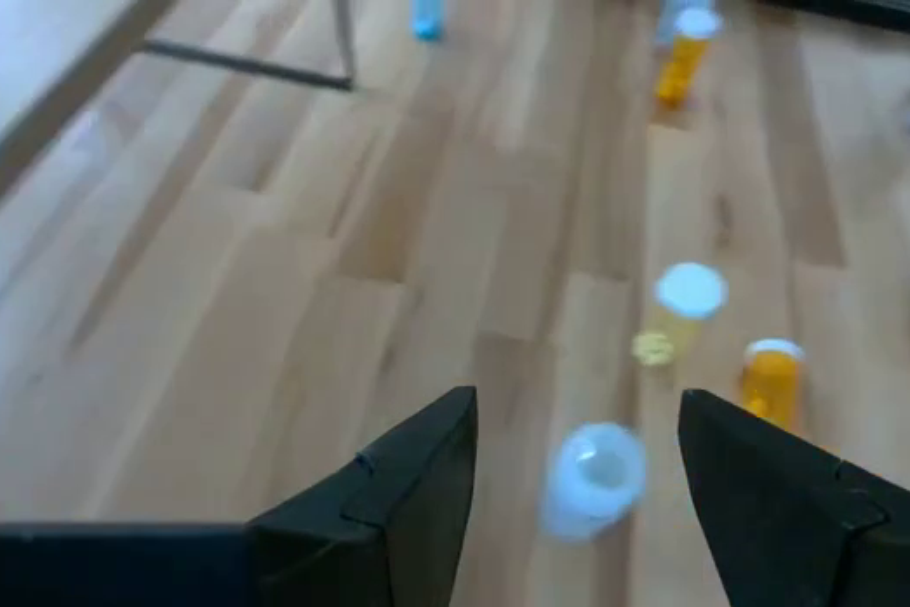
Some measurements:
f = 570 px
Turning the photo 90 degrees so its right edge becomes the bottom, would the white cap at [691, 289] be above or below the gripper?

below

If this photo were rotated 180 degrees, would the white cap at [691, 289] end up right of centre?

no

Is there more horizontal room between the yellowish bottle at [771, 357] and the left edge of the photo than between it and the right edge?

yes

